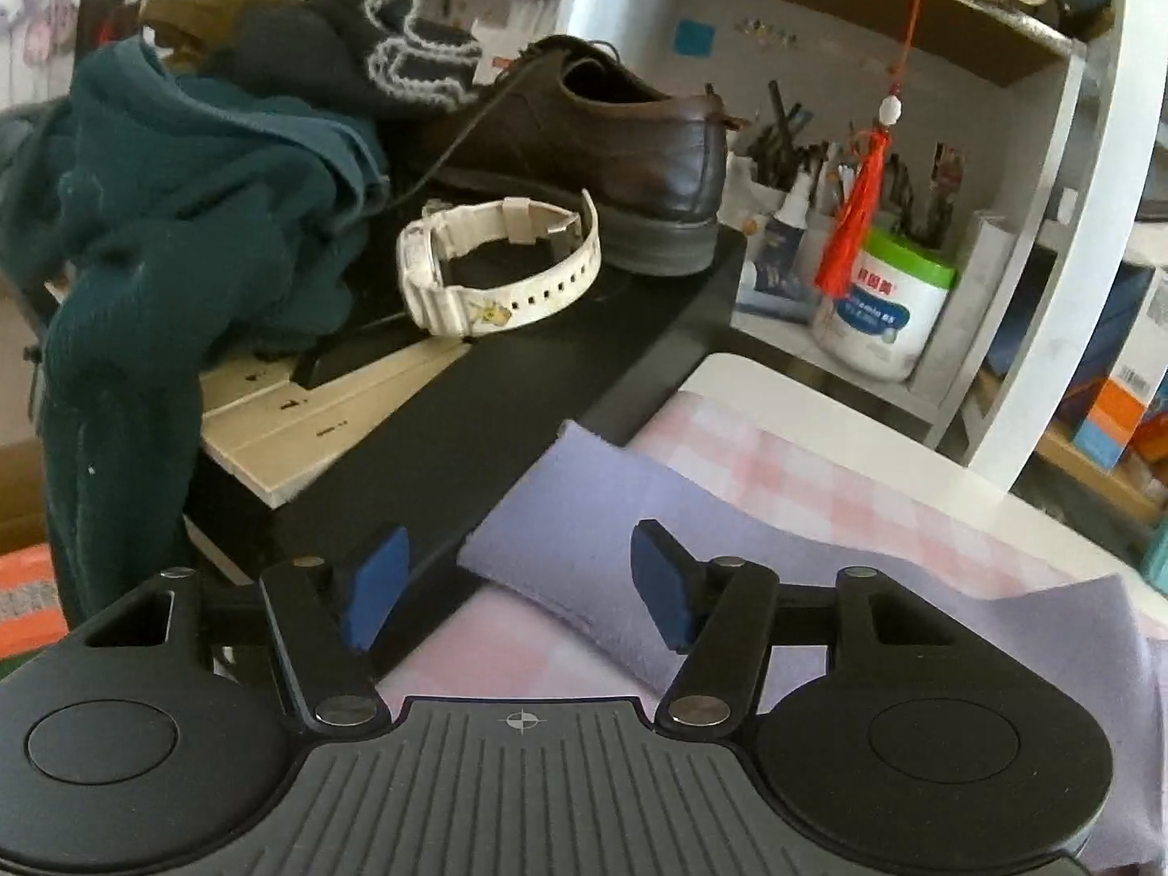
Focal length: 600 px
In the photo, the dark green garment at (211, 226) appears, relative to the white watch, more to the left.
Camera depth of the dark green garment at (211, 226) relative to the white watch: closer.
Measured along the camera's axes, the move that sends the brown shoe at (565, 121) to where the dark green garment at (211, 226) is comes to 123 mm to the left, 82 mm down and 110 mm back.
